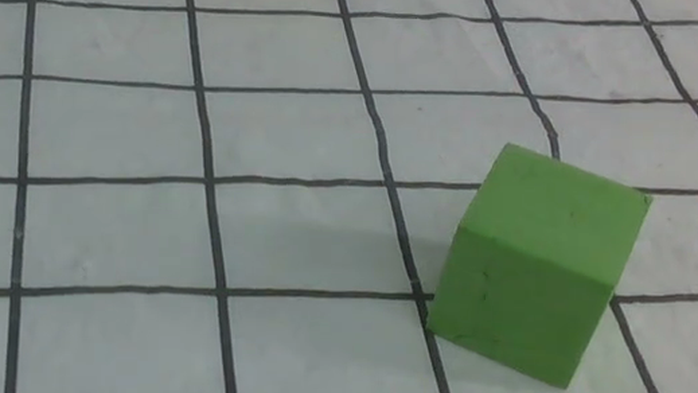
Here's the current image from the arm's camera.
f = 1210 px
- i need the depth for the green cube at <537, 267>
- 287 mm
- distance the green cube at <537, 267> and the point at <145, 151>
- 126 mm
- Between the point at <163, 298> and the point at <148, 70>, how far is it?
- 99 mm
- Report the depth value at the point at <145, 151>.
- 354 mm
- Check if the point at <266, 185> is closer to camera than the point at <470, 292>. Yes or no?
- no
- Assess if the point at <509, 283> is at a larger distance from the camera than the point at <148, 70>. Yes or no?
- no
